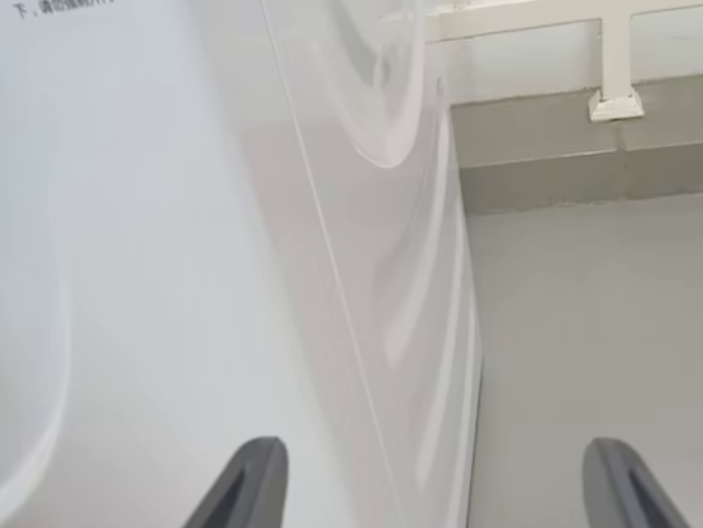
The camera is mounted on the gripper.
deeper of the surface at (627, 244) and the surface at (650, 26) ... the surface at (650, 26)
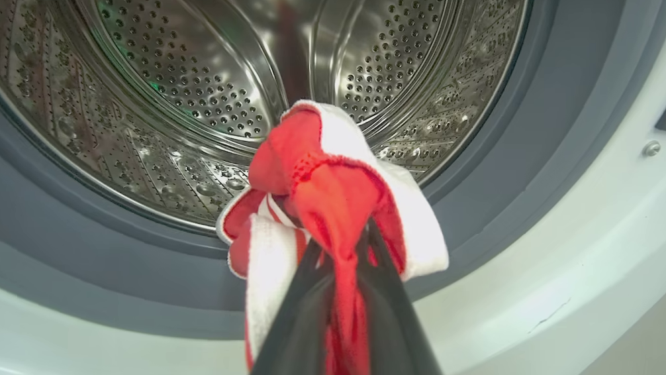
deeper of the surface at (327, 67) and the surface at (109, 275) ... the surface at (327, 67)
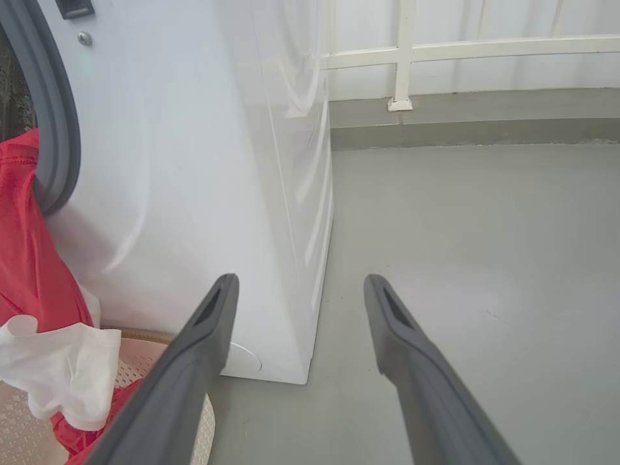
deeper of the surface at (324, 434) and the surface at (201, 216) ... the surface at (324, 434)
